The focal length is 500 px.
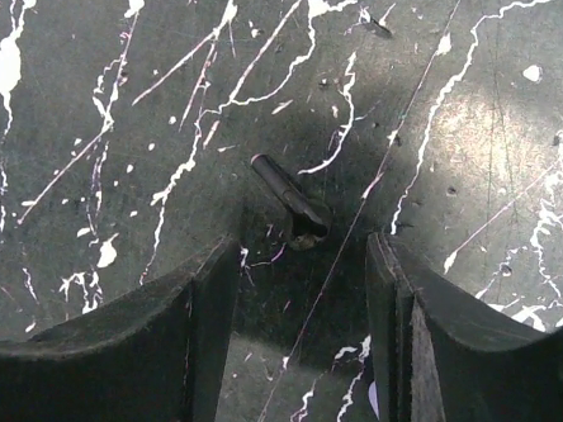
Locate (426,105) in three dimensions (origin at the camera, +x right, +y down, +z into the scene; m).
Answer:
(0.044, -0.032, 0.145)

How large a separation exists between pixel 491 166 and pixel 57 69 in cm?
14.1

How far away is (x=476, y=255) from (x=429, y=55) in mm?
63

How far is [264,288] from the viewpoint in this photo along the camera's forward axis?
0.165 m

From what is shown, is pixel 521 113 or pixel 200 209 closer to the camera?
pixel 521 113

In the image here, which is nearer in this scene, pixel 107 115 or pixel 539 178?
pixel 539 178

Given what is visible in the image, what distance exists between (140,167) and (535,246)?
12.7cm

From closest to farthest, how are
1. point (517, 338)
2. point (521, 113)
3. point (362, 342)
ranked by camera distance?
point (517, 338)
point (521, 113)
point (362, 342)

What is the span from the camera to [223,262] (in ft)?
0.417

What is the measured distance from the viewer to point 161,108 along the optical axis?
0.531 ft

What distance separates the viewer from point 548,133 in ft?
0.457

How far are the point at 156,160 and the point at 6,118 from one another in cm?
5.4

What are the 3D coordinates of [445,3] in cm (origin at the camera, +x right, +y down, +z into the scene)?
(4.8, -6.1, 13.9)

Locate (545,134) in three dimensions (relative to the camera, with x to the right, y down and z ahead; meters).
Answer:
(0.078, -0.022, 0.140)

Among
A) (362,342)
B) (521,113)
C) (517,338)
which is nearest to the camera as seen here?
(517,338)

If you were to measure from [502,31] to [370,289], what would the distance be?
0.084 meters

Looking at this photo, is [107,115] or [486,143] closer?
[486,143]

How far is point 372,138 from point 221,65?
2.05 inches

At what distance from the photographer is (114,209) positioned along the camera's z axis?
0.171 meters

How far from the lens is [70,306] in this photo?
7.11 inches

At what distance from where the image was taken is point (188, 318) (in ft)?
0.305

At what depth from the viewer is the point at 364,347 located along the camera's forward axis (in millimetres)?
162

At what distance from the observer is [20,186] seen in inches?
6.95
